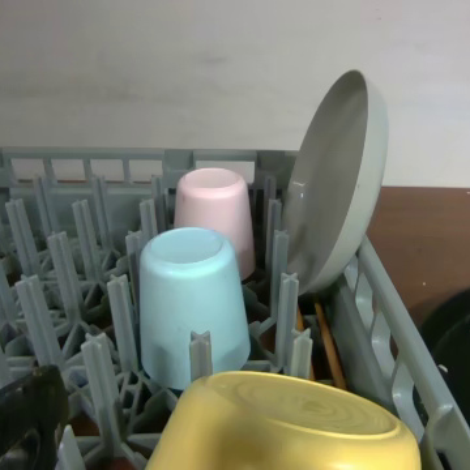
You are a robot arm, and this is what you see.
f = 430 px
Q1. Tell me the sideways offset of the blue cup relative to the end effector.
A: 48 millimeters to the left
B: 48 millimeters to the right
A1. A

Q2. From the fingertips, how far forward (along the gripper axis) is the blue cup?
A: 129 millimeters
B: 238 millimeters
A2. A

